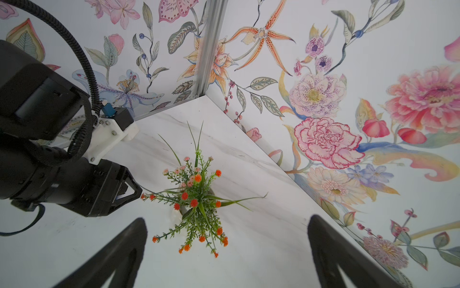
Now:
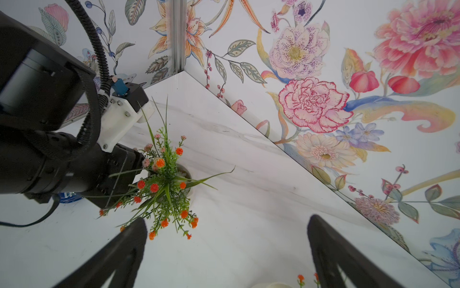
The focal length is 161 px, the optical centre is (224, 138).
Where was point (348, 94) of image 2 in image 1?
[360, 137]
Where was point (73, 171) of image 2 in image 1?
moved
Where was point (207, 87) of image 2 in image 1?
[225, 112]
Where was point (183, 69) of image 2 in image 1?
[205, 93]
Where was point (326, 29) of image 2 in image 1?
[343, 80]
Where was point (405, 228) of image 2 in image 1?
[413, 274]
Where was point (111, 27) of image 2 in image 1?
[153, 54]
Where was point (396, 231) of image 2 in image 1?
[405, 277]
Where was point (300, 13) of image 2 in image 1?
[321, 64]
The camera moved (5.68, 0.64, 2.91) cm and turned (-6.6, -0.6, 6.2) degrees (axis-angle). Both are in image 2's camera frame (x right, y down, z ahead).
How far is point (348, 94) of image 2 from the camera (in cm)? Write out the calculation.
In image 1: (360, 137)
Lens distortion: small
Corrected for the turn = (360, 137) rotated by (6.6, 0.6, -6.2) degrees = (363, 103)
Shift in x = 363 - 348 = 15 px
Pixels from centre = 363 - 224 = 139 px
Depth = (focal length × move right - pixels from centre × move ahead) / shift = (161 × 5.68 - 139 × 2.91) / 15 = (914.48 - 404.49) / 15 = 509.99 / 15 = 34.0 cm
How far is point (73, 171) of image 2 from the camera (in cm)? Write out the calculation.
In image 1: it moved, so can't triangulate
Depth ≈ 15.2 cm
